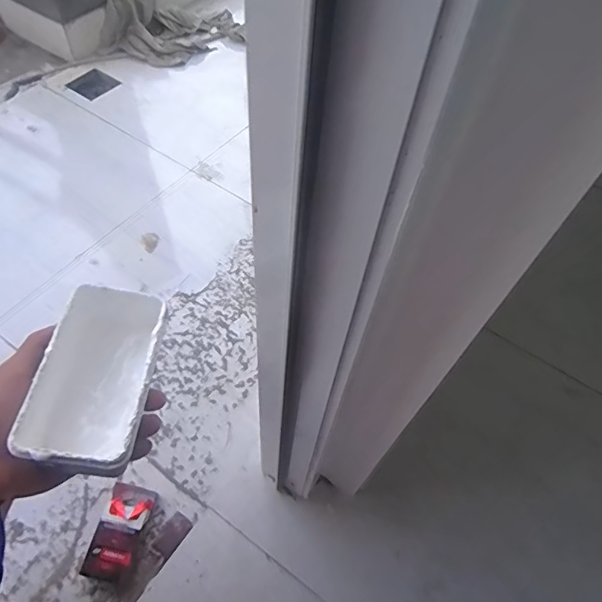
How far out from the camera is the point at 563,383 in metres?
0.776

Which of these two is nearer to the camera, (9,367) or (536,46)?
(536,46)

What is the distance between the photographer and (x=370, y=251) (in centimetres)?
20.3

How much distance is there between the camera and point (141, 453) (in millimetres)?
379

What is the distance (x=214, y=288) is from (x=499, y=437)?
1.746ft

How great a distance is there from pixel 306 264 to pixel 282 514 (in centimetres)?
51.4

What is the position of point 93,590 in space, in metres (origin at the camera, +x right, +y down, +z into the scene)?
(-0.262, 0.366, 0.591)

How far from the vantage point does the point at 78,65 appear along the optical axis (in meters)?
1.209

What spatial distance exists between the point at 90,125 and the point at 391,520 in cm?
105.8

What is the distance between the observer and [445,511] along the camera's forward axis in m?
0.636

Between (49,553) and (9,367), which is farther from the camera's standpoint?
(49,553)

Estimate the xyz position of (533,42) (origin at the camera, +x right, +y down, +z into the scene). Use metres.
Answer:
(0.075, -0.083, 0.150)

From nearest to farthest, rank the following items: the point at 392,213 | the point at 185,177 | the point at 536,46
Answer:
the point at 536,46 < the point at 392,213 < the point at 185,177

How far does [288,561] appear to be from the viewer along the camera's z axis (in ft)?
2.003

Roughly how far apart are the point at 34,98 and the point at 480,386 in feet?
3.887

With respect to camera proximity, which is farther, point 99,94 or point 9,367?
point 99,94

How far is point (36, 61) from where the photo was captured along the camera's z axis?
4.113ft

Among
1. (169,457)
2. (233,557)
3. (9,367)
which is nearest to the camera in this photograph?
(9,367)

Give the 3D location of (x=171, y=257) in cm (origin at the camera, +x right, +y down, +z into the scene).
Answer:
(-25.0, -8.4, 90.2)

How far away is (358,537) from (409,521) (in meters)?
0.072

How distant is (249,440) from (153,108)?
824 millimetres

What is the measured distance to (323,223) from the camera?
7.95 inches

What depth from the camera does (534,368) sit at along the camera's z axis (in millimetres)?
783
